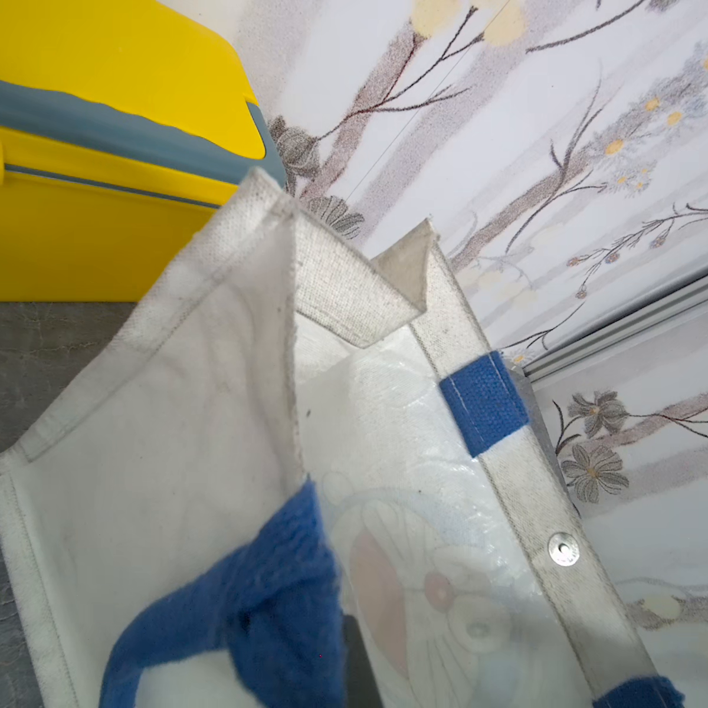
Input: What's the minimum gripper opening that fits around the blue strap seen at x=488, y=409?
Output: About 33mm.
